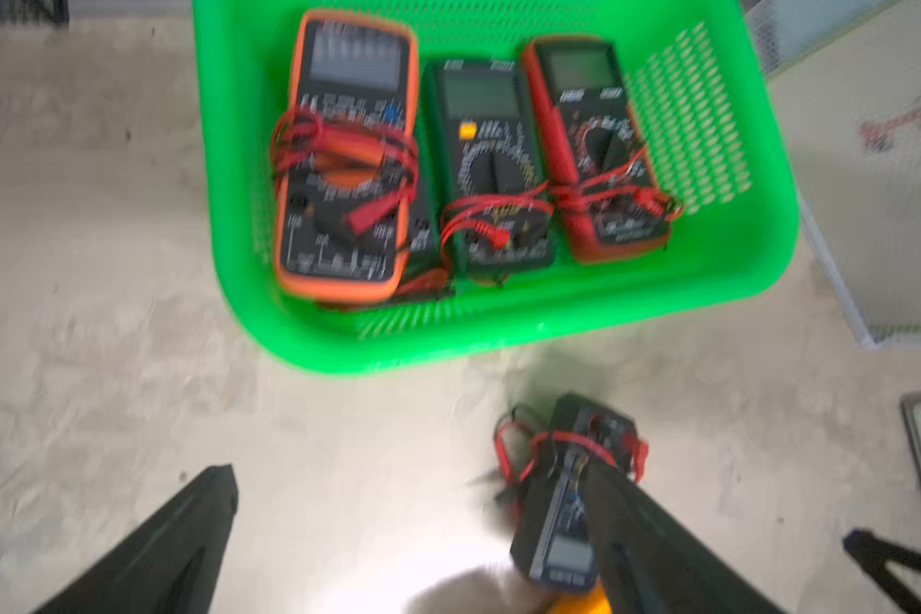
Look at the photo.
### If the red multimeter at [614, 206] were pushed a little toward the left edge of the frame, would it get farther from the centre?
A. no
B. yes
A

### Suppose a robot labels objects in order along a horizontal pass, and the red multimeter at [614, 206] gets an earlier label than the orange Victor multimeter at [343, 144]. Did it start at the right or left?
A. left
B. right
B

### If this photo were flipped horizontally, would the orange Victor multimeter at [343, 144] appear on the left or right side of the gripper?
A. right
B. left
A

